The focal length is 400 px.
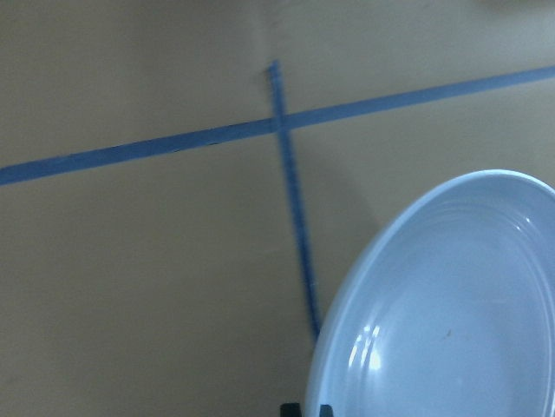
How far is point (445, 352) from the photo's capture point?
0.682 ft

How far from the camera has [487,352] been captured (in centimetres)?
21.9

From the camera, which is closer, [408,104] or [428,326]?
[428,326]

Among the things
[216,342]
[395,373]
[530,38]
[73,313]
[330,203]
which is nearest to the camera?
[395,373]

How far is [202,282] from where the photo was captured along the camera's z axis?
24.0 centimetres

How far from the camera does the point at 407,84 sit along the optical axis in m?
0.283

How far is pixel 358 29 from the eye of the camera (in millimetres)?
271

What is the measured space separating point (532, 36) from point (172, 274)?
32.7 cm

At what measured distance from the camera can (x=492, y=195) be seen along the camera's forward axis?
207 millimetres

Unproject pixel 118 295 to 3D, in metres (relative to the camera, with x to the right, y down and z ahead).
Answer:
(-0.089, 0.047, 0.226)

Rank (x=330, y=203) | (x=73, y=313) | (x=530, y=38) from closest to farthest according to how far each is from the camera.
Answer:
(x=73, y=313) < (x=330, y=203) < (x=530, y=38)

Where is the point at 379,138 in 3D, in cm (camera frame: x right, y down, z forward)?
(6.9, -4.9, 27.6)

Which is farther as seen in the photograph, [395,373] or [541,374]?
[541,374]

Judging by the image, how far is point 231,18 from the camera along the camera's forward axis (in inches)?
9.67

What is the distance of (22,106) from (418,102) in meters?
0.247

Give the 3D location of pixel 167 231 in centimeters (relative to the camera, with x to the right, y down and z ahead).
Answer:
(-6.4, 1.2, 23.5)

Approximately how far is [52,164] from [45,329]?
0.088 m

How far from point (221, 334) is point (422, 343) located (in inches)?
4.49

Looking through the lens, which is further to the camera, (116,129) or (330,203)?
(330,203)

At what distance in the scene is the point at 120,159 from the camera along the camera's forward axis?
22.7 centimetres

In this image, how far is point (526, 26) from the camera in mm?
316

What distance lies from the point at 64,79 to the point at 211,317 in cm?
15.7

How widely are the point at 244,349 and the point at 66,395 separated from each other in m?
0.099
